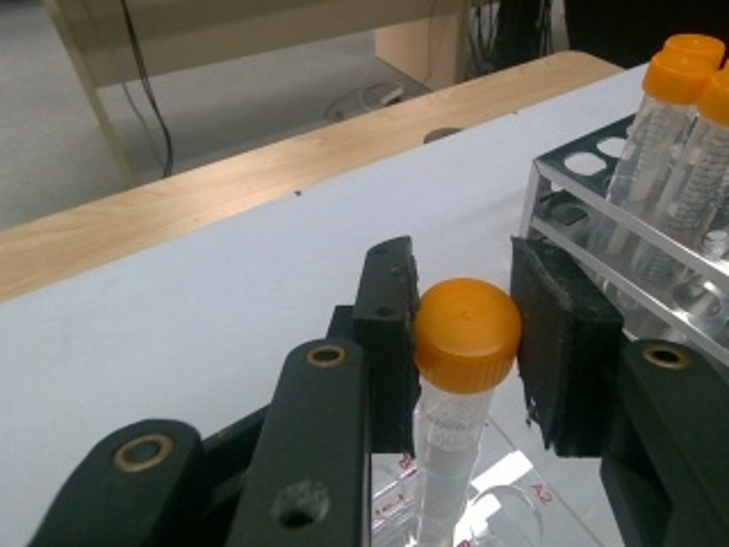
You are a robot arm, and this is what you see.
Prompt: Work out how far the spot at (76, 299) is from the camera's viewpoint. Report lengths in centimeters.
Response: 27.7 cm

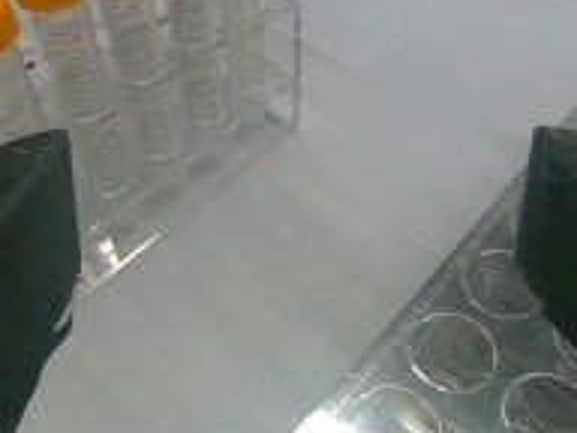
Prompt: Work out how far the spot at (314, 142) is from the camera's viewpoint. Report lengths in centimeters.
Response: 29.2 cm

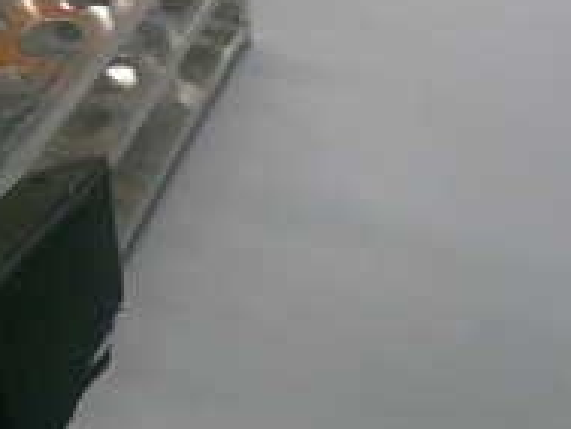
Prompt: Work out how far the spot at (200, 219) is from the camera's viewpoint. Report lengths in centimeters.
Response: 23.6 cm

